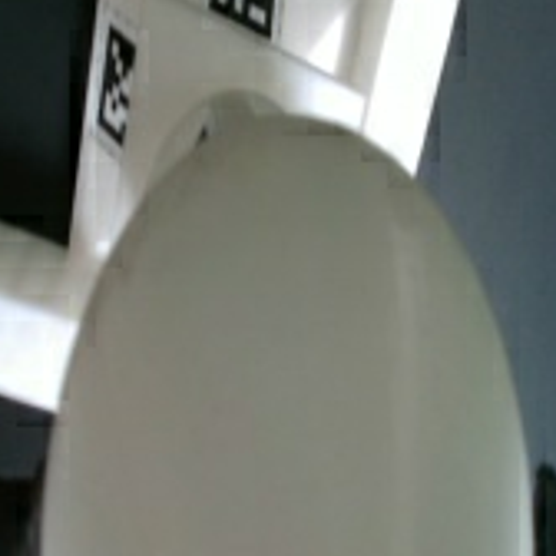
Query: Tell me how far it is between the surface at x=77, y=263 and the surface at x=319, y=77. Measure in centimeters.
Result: 10.3
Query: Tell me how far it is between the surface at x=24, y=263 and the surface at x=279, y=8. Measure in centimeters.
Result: 9.9
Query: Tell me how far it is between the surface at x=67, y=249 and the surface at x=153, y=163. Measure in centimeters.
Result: 7.9
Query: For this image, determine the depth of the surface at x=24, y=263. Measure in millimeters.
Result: 177
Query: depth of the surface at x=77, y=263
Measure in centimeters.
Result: 18.6
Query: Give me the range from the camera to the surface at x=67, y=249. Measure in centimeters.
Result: 18.9
